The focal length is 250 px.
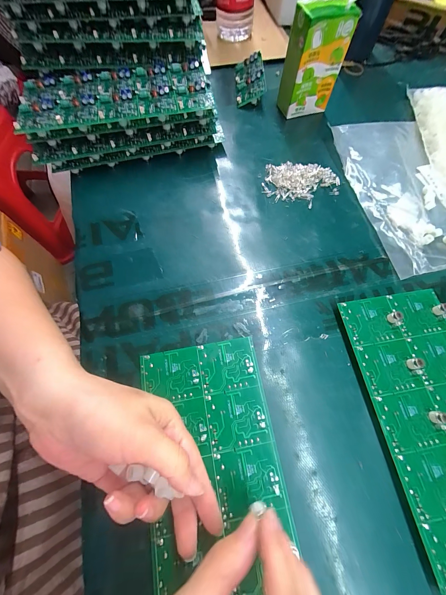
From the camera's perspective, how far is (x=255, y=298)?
0.862ft

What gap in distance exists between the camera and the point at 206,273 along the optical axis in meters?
0.274

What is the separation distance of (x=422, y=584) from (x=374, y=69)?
2.172ft

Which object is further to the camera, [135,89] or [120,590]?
[135,89]

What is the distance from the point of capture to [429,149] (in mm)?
336

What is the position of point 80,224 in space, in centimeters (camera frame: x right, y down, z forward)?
(-17.1, -8.8, 29.6)

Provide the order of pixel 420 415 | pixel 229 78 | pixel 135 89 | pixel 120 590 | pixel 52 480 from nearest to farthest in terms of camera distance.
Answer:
1. pixel 120 590
2. pixel 420 415
3. pixel 52 480
4. pixel 135 89
5. pixel 229 78

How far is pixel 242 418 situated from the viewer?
0.707 feet

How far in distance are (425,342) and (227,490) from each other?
0.227 m

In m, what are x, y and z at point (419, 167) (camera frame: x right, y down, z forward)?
(0.267, -0.177, 0.334)

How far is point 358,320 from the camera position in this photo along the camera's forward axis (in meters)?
0.247

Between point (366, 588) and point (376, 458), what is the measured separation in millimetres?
87

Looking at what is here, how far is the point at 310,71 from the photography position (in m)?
0.322

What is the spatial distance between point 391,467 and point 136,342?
0.821ft

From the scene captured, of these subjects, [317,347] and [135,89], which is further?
[135,89]

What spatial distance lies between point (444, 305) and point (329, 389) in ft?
0.466

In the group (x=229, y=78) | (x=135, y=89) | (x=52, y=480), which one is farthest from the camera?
(x=229, y=78)

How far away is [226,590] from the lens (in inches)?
5.03

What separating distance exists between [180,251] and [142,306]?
2.99 inches

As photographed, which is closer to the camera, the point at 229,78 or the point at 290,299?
the point at 290,299

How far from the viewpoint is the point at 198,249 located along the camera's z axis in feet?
0.930

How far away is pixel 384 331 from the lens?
0.243 m

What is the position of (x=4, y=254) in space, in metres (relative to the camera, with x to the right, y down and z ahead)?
(-0.222, -0.044, 0.250)
